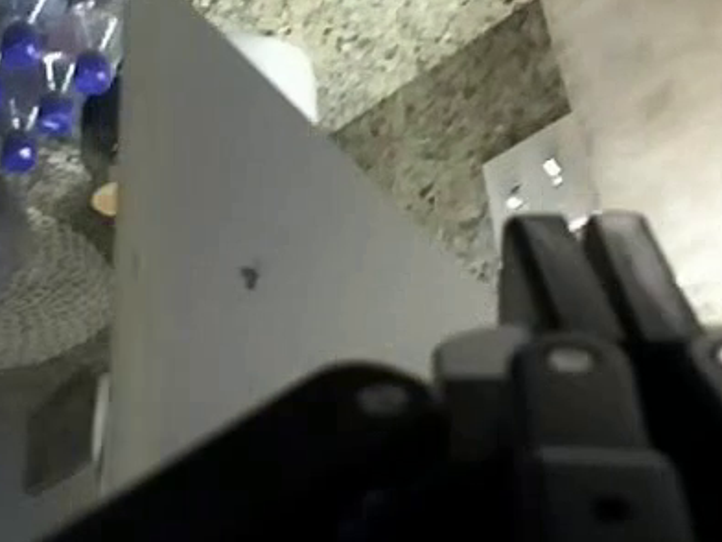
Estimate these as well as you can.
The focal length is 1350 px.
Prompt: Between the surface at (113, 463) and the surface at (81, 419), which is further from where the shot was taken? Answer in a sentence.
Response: Seen from the camera, of the surface at (81, 419) and the surface at (113, 463) the further one is the surface at (81, 419).

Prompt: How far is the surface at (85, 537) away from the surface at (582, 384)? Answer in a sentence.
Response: Measured in 3D, the distance from the surface at (85, 537) to the surface at (582, 384) is 4.8 centimetres.

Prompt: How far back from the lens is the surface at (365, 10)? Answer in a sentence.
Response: From the viewpoint of this photo, the surface at (365, 10) is 126.1 centimetres away.

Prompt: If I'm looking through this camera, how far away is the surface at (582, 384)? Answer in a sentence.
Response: Seen from the camera, the surface at (582, 384) lies at a depth of 12.7 centimetres.

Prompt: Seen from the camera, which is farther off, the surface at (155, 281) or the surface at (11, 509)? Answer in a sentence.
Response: In terms of distance to the camera, between the surface at (155, 281) and the surface at (11, 509) the larger belongs to the surface at (11, 509).

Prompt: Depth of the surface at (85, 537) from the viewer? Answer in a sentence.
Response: The estimated depth of the surface at (85, 537) from the camera is 10.4 centimetres.

